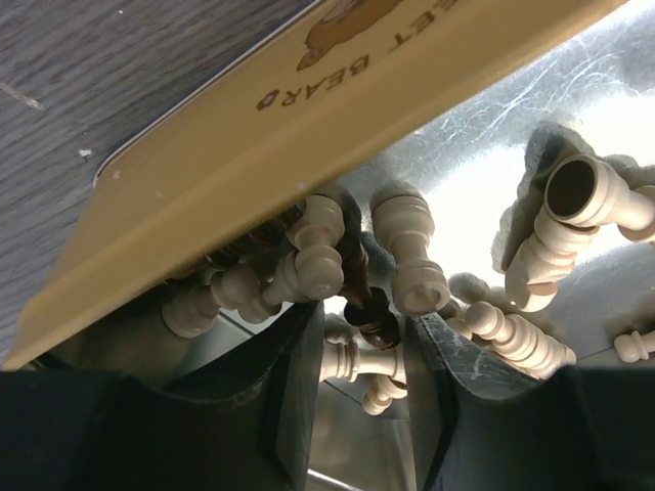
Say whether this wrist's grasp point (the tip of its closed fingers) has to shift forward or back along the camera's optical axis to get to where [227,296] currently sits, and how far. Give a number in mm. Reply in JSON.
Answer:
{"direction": "back", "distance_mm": 23}

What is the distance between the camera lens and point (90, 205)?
10.2cm

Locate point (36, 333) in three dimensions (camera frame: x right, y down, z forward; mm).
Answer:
(-46, 14, 75)

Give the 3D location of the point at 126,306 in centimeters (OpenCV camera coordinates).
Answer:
(-5.2, 1.6, 11.9)

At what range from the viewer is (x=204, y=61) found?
10.0cm

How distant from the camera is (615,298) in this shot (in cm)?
16.0

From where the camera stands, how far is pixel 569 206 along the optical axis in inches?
4.26

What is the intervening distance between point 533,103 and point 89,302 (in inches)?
4.04

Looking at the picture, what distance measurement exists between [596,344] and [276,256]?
147mm

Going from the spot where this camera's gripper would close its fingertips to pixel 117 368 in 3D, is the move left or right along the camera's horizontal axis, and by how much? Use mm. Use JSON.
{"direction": "left", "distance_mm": 60}

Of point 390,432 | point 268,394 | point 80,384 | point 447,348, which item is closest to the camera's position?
point 80,384

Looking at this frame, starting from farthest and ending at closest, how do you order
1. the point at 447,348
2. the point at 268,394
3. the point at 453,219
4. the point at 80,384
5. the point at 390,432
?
the point at 390,432, the point at 453,219, the point at 447,348, the point at 268,394, the point at 80,384

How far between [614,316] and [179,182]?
0.571 feet

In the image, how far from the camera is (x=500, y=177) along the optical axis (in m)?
0.119

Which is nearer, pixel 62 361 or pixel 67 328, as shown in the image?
pixel 67 328

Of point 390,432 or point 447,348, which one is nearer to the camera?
point 447,348

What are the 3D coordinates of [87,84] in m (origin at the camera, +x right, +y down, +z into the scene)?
(-0.053, -0.036, 0.103)

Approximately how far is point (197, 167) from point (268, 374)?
0.123 feet

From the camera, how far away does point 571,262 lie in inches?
4.84

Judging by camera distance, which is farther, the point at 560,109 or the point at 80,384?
the point at 560,109

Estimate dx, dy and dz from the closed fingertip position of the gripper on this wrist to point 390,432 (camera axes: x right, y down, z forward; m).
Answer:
(0.019, 0.070, 0.058)

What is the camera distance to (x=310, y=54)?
0.075 meters

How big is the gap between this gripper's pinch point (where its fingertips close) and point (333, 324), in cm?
1.5

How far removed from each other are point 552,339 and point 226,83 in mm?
146

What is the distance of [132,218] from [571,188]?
0.101 metres

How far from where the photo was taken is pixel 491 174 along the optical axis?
0.119 meters

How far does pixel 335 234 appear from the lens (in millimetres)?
114
